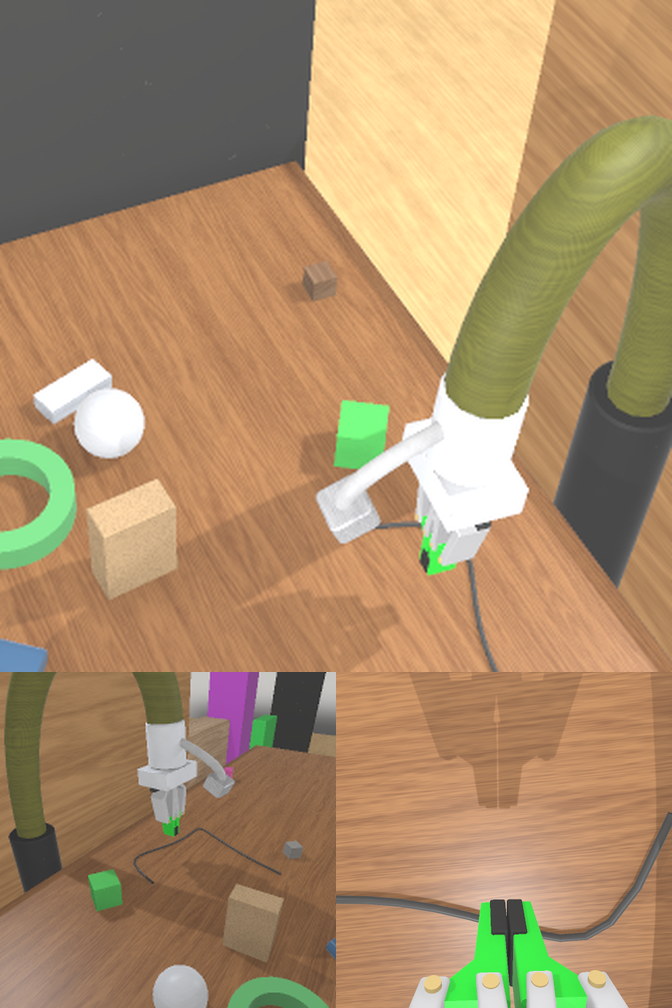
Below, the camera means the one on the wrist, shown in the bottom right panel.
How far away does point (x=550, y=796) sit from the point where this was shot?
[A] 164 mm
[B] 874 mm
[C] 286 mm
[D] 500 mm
[A]

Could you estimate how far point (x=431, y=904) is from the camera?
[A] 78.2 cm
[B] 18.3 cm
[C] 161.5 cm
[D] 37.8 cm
[B]

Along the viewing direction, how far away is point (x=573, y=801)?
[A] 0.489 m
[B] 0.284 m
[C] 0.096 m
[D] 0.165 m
[D]

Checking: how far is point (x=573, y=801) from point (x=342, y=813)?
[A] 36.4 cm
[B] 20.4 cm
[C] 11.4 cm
[C]

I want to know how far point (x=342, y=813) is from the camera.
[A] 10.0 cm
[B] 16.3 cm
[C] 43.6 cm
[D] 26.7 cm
[B]

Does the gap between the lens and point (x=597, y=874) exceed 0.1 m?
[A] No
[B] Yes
[B]

